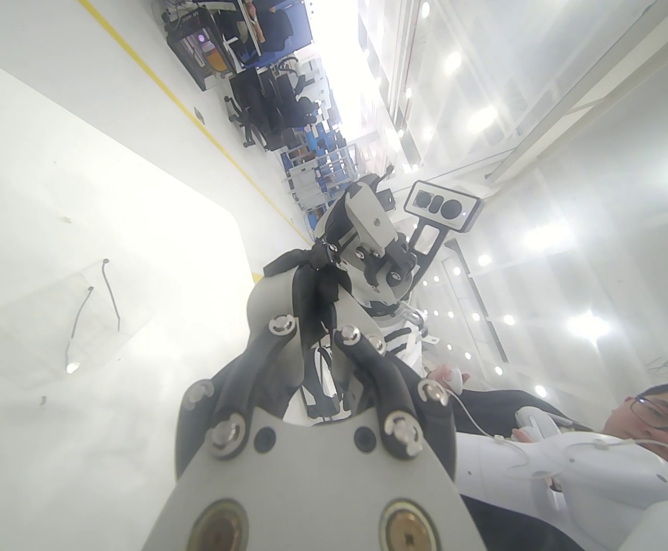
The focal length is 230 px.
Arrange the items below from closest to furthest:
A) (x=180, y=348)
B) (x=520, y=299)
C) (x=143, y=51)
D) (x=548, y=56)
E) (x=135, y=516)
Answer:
(x=135, y=516), (x=180, y=348), (x=143, y=51), (x=548, y=56), (x=520, y=299)

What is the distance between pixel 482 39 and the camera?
6.013 m

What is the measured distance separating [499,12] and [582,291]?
701.3cm

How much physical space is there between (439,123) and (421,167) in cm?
161.2

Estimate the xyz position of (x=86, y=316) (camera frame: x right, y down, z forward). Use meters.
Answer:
(-0.283, 0.052, 0.281)

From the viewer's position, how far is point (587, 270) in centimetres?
566.4

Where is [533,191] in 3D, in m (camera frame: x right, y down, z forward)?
(5.770, -2.233, 6.319)

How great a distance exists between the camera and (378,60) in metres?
7.623

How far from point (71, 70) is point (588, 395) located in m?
10.582

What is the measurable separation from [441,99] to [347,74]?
3.190 meters

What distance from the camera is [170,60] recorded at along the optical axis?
2.052 m

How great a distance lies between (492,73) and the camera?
6.137m

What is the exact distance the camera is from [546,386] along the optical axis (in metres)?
7.127

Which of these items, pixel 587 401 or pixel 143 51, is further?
pixel 587 401

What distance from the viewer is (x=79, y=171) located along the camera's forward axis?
1.083 feet

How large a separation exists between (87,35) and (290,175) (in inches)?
196.75

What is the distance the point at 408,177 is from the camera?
24.164 feet

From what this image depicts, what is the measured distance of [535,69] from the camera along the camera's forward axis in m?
5.187

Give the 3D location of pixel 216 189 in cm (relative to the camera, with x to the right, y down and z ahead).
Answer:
(-97.3, -78.0, 215.2)

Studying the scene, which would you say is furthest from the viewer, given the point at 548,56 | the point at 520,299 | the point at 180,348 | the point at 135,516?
the point at 520,299

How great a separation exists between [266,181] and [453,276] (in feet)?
25.240

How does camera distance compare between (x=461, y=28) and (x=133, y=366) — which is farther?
(x=461, y=28)
